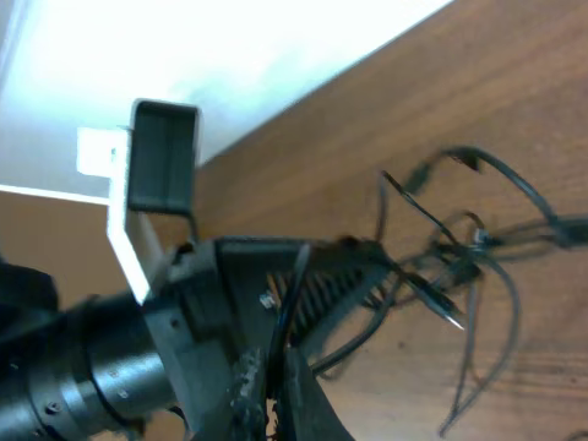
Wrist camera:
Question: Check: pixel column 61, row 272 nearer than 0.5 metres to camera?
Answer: no

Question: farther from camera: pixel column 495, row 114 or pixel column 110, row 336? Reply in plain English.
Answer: Pixel column 495, row 114 is farther.

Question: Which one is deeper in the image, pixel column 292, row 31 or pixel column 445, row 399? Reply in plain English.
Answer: Pixel column 292, row 31 is further away.

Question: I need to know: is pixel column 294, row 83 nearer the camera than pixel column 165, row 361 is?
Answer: no

